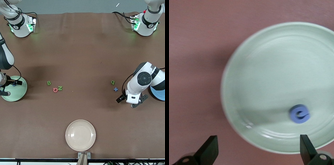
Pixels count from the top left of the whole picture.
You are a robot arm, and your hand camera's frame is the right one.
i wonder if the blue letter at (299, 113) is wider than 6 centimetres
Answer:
Nope
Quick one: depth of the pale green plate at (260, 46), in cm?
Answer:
19.1 centimetres
